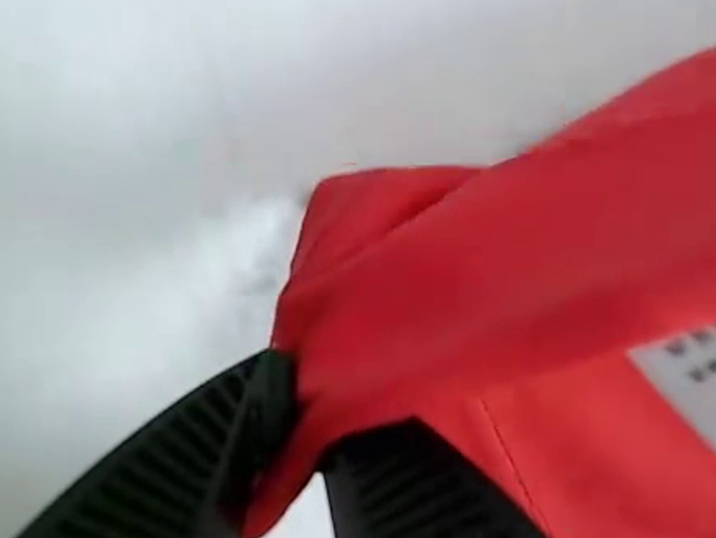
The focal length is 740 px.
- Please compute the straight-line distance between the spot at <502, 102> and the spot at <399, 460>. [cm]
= 10.2
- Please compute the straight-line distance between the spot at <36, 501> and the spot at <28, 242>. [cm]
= 7.9
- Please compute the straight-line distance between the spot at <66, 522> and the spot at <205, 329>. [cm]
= 11.0
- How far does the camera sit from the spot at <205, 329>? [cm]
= 19.7
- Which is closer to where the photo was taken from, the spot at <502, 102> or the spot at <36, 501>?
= spot at <502, 102>
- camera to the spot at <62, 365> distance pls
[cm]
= 20.2
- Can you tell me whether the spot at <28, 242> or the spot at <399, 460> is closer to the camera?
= spot at <399, 460>
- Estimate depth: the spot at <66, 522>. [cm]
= 8.8
